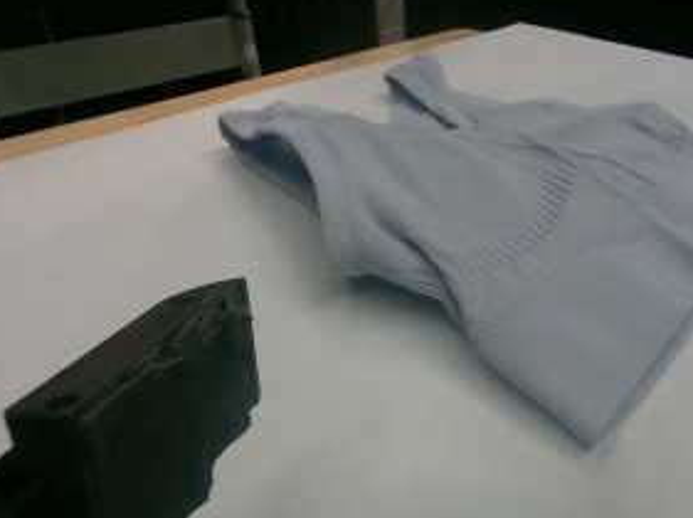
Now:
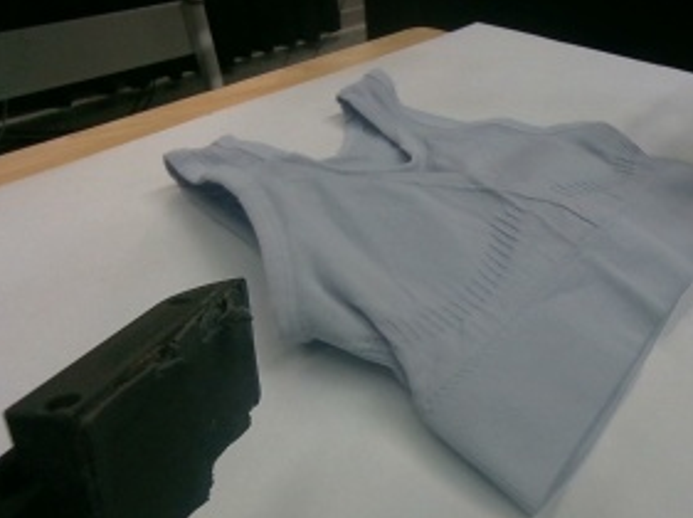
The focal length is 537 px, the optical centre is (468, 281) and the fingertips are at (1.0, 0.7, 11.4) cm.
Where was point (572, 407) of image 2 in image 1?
[629, 348]
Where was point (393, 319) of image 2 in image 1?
[447, 252]
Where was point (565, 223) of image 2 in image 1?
[619, 179]
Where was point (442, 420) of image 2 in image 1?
[496, 348]
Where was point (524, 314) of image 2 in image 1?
[578, 260]
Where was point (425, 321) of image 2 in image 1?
[478, 258]
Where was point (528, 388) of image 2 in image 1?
[584, 326]
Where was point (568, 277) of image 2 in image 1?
[622, 228]
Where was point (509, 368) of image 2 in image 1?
[564, 306]
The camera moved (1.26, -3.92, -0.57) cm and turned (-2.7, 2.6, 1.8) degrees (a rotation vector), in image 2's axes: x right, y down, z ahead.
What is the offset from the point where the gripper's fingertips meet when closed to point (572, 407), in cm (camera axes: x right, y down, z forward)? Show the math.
Same point in image 1: (629, 348)
Lens distortion: small
With the camera's turn undone = (629, 348) rotated by (2.7, -2.6, -1.8) degrees = (604, 317)
Shift in y = 317 - 407 = -90 px
Pixels from centre = 317 - 281 = 36 px
Depth = (focal length · move down - pixels from centre · move ahead) / shift = (537 · (-3.92) - 36 · (-0.57)) / (-90) = (-2105.04 - (-20.52)) / (-90) = -2084.52 / (-90) = 23.2 cm
Right of the camera = (x - centre x) · depth / focal length = (572 - 468) · 23.2 / 537 = 4.5 cm
Down from the camera = (y - centre y) · depth / focal length = (407 - 281) · 23.2 / 537 = 5.4 cm
Offset = (right, down, depth) - fingertips = (4.5, 5.4, 23.2) - (1.0, 0.7, 11.4) = (3.5, 4.7, 11.8) cm
Between the fingers? no
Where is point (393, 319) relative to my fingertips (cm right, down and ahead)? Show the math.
Same point in image 1: (447, 252)
Lens distortion: small
With the camera's turn undone = (447, 252) rotated by (2.7, -2.6, -1.8) degrees = (421, 227)
Shift in y = 227 - 319 = -92 px
Pixels from centre = 227 - 281 = -54 px
Depth = (focal length · move down - pixels from centre · move ahead) / shift = (537 · (-3.92) - (-54) · (-0.57)) / (-92) = (-2105.04 - 30.78) / (-92) = -2135.82 / (-92) = 23.2 cm
Right of the camera = (x - centre x) · depth / focal length = (393 - 468) · 23.2 / 537 = -3.2 cm
Down from the camera = (y - centre y) · depth / focal length = (319 - 281) · 23.2 / 537 = 1.6 cm
Offset = (right, down, depth) - fingertips = (-3.2, 1.6, 23.2) - (1.0, 0.7, 11.4) = (-4.2, 0.9, 11.8) cm
Between the fingers? no
